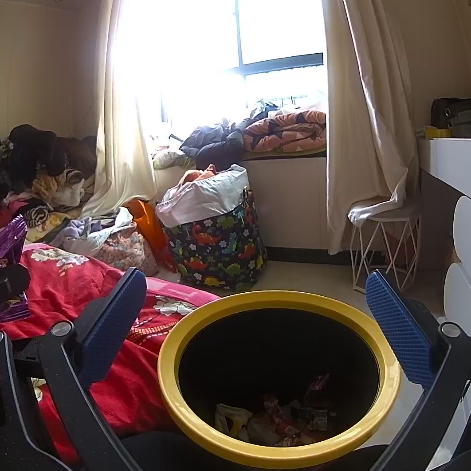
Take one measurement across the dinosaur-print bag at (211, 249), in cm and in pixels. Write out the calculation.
Physical size ≈ 50.5 cm
Edge pixels: (174, 261), (259, 234)
Size in the image = sqrt((259 - 174)^2 + (261 - 234)^2) = 89 px
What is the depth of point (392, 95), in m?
1.08
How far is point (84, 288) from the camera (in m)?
0.45
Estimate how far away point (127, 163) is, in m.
1.85
